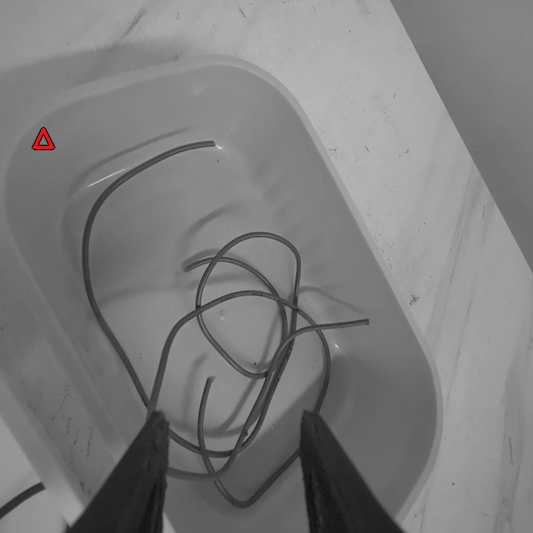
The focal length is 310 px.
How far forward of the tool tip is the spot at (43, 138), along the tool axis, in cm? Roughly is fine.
8cm
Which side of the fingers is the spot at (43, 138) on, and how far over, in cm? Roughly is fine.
left: 8cm
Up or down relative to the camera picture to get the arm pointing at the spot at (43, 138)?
up
